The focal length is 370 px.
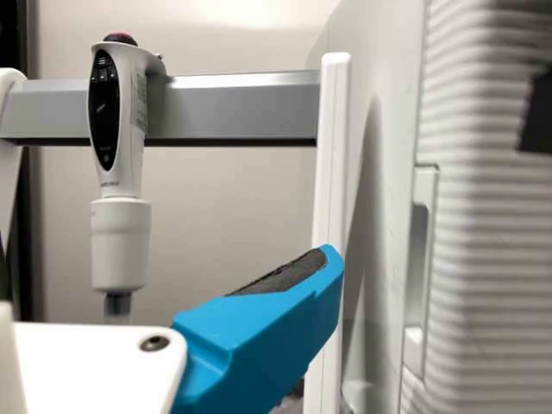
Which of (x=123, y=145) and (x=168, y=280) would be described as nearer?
(x=123, y=145)

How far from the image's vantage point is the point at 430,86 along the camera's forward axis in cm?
19.1

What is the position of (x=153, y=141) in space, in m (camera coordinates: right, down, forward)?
(-0.088, -0.048, 0.273)

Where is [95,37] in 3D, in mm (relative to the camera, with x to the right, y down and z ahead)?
(-468, -442, 989)

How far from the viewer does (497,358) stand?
0.575ft

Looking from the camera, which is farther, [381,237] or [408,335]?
[381,237]

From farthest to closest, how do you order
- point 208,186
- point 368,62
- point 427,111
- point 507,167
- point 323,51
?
point 208,186
point 323,51
point 368,62
point 427,111
point 507,167

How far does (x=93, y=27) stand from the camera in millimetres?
987

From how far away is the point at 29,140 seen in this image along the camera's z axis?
0.968 feet

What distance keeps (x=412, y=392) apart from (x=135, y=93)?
0.244 meters

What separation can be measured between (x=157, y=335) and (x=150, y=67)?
246 millimetres

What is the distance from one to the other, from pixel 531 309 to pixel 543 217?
4.2 cm

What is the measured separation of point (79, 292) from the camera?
0.957 m

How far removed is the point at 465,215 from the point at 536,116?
5.1 centimetres

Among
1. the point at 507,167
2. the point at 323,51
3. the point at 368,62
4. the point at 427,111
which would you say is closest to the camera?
the point at 507,167

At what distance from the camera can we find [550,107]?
0.164 m

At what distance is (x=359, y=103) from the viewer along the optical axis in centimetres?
29.6

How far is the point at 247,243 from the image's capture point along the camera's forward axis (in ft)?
2.957

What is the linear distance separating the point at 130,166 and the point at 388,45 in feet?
0.603

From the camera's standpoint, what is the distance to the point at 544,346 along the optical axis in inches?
6.88

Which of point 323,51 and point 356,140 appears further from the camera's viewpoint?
point 323,51

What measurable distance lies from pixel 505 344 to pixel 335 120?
0.151 metres

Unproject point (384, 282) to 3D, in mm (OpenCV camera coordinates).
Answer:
(68, 47, 237)
